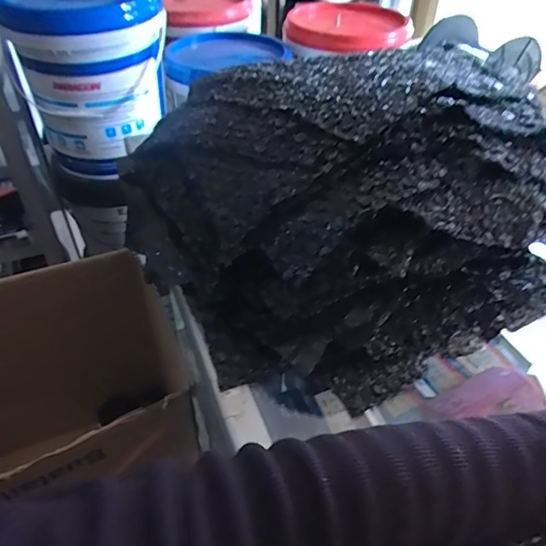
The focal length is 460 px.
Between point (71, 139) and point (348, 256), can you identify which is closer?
point (348, 256)

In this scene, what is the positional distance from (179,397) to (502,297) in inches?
15.31

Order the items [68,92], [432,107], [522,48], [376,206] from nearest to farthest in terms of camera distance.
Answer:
[376,206], [432,107], [68,92], [522,48]

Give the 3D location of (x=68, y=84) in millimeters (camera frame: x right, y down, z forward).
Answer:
(-387, -355, 878)

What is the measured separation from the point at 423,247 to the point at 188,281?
220mm

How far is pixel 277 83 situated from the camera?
1.593ft

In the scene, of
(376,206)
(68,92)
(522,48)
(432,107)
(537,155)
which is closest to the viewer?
(376,206)

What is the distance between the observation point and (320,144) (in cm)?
39.1

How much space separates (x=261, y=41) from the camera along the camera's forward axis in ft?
4.054

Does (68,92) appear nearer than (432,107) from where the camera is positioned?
No

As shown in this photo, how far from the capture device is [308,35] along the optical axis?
1122 mm

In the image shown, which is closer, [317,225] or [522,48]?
[317,225]

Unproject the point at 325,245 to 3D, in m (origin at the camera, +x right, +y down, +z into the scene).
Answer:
(0.041, -0.021, 0.360)

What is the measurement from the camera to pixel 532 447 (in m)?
0.237

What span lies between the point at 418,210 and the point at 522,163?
0.416ft

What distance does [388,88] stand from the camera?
421 millimetres

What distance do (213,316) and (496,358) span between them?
1.230 ft

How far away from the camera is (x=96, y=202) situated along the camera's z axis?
41.43 inches

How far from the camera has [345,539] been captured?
21.1cm

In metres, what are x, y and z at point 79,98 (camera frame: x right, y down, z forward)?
(-0.381, -0.342, 0.915)

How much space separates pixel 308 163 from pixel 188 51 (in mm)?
982

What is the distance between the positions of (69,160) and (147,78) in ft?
0.860

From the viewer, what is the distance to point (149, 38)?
36.93 inches
